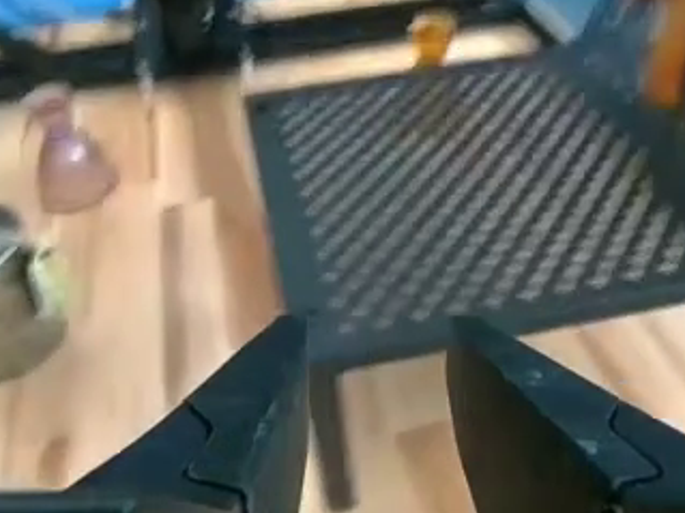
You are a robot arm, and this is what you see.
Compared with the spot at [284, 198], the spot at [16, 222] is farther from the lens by 0.072 m.
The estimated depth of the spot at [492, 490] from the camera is 0.088 m.
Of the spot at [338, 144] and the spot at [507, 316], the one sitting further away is the spot at [338, 144].
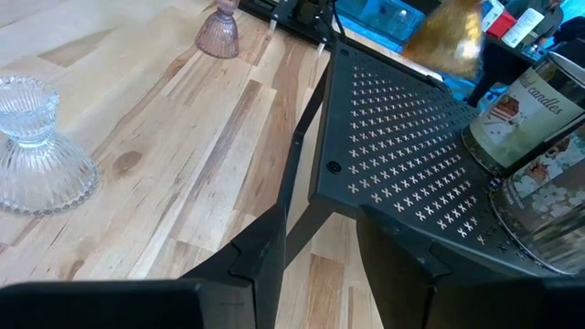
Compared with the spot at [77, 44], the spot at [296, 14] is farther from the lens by 0.251 m.
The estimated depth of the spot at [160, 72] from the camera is 0.380 m.
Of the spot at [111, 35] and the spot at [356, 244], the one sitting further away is the spot at [111, 35].
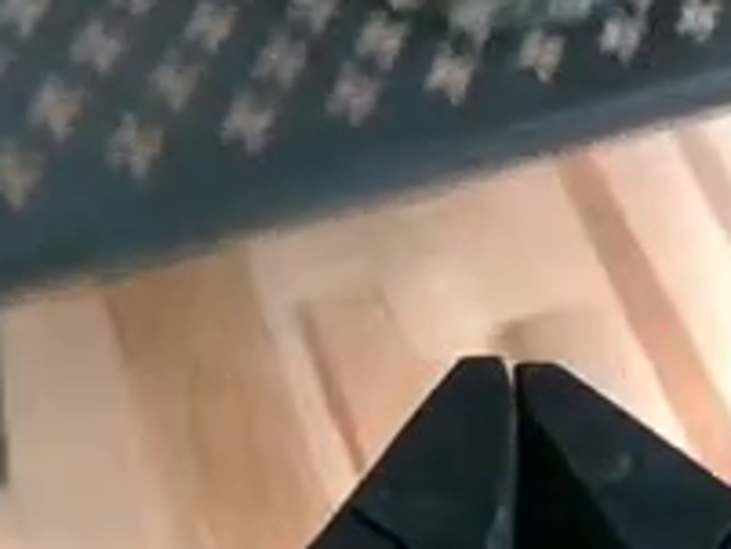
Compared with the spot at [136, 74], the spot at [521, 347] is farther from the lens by 0.155 m.
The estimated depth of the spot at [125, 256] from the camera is 0.153 m.
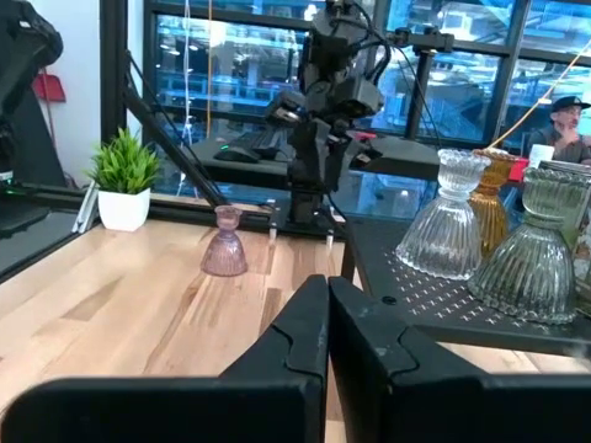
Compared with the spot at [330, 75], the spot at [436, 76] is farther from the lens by 2.347 m.
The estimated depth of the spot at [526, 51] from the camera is 2.789 m.
